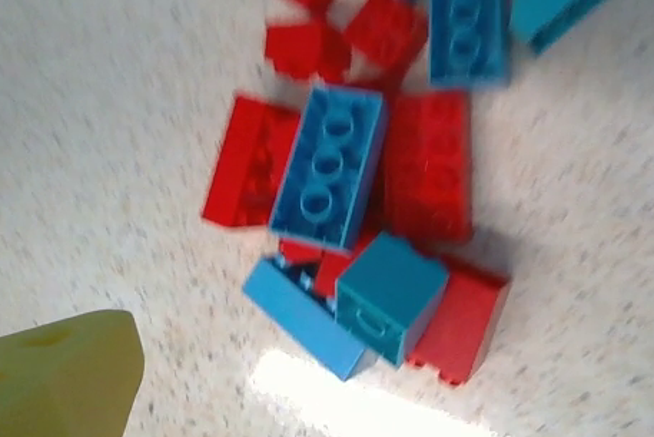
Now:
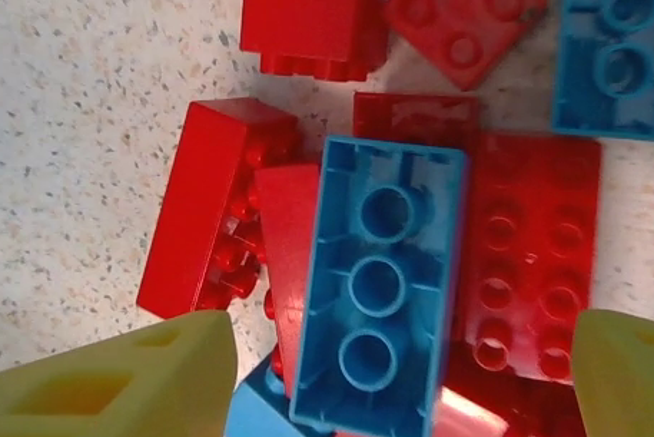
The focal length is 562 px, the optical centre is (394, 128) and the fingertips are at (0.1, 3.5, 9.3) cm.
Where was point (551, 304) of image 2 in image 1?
[438, 188]
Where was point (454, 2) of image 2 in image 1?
[376, 26]
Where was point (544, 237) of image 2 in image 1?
[431, 149]
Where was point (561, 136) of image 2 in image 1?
[440, 92]
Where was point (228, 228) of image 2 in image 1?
[254, 163]
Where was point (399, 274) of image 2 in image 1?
[340, 160]
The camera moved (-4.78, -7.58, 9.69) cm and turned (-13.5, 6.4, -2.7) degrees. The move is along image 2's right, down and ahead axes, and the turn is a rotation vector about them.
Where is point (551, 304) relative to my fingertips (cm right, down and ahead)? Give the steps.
In image 1: (438, 188)
Lens distortion: small
Corrected for the turn = (438, 188) rotated by (13.5, -6.4, 2.7) degrees = (375, 55)
Disparity in y = 55 - 304 = -249 px
Pixels from centre = 55 - 128 = -73 px
Depth = (focal length × move down - pixels from centre × move ahead) / disparity = (562 × (-7.58) - (-73) × 9.69) / (-249) = (-4259.96 - (-707.37)) / (-249) = -3552.59 / (-249) = 14.3 cm
Right of the camera = (x - centre x) × depth / focal length = (551 - 394) × 14.3 / 562 = 4.0 cm
Down from the camera = (y - centre y) × depth / focal length = (304 - 128) × 14.3 / 562 = 4.5 cm
Offset = (right, down, depth) - fingertips = (4.0, 4.5, 14.3) - (0.1, 3.5, 9.3) = (3.9, 1.0, 5.0) cm
If I closed now, would that point be between the fingertips? no
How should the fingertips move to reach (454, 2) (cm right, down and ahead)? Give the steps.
In image 1: (376, 26)
Lens distortion: small
Corrected for the turn = (376, 26) rotated by (13.5, -6.4, 2.7) degrees = (317, -124)
Disparity in x = 317 - 454 = -137 px
Pixels from centre = 317 - 394 = -77 px
Depth = (focal length × move right - pixels from centre × move ahead) / disparity = (562 × (-4.78) - (-77) × 9.69) / (-137) = (-2686.36 - (-746.13)) / (-137) = -1940.23 / (-137) = 14.2 cm
Right of the camera = (x - centre x) × depth / focal length = (454 - 394) × 14.2 / 562 = 1.5 cm
Down from the camera = (y - centre y) × depth / focal length = (2 - 128) × 14.2 / 562 = -3.2 cm
Offset = (right, down, depth) - fingertips = (1.5, -3.2, 14.2) - (0.1, 3.5, 9.3) = (1.4, -6.7, 4.9) cm
If I closed now, would that point be between the fingertips? no
